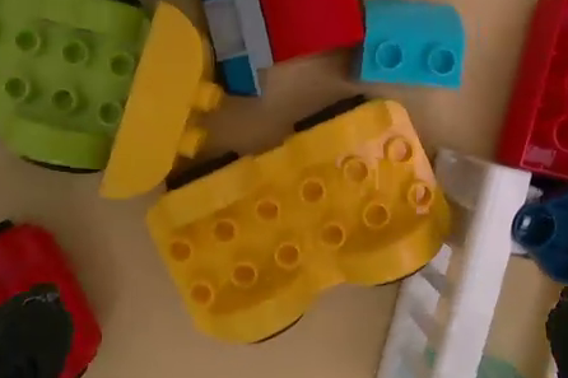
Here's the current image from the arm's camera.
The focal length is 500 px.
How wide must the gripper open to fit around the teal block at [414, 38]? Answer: That'd be about 32 mm.
